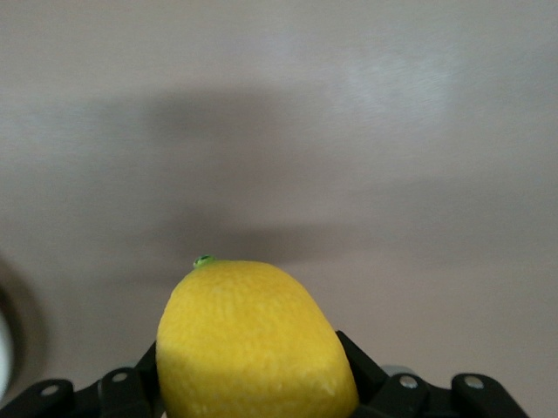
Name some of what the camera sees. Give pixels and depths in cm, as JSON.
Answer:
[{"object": "lemon", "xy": [253, 345], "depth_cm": 10.2}]

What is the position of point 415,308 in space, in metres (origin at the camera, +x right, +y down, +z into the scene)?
(0.109, 0.080, 0.272)

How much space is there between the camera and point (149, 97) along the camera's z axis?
235mm

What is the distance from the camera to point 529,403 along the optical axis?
291mm

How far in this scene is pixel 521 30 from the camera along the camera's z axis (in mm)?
209

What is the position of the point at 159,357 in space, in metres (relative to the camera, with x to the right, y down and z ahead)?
(-0.042, 0.050, 0.114)

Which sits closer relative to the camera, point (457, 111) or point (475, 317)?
point (457, 111)

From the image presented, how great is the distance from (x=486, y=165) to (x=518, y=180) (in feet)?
0.086

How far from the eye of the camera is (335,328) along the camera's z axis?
28.2cm

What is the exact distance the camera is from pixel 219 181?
250mm

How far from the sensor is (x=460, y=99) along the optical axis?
223mm

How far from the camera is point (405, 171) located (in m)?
0.240

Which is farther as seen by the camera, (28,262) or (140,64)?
(28,262)

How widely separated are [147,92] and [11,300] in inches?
8.44

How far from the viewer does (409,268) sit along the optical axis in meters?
0.262

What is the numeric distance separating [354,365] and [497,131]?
197mm

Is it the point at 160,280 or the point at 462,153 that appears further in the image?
the point at 160,280

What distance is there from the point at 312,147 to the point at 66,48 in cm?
18.2
